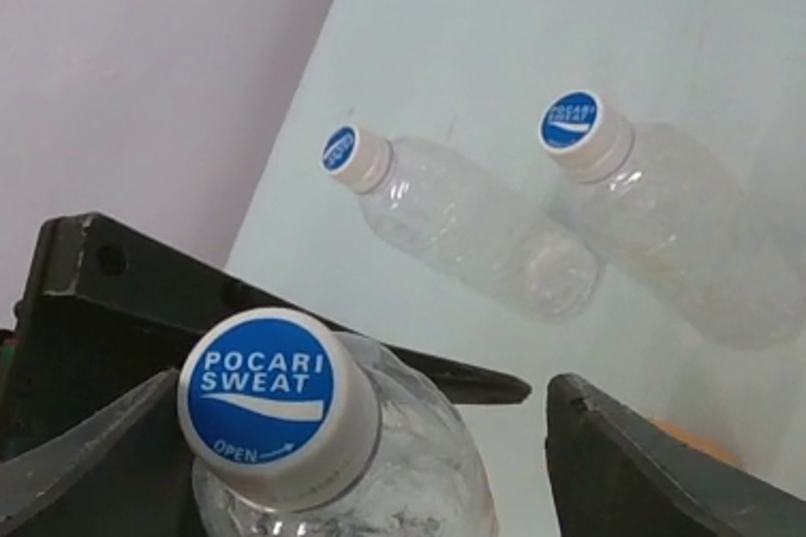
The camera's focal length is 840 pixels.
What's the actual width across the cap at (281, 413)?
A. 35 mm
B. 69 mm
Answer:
A
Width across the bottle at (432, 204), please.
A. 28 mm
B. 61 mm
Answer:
B
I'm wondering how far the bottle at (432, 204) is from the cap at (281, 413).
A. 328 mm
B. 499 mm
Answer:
A
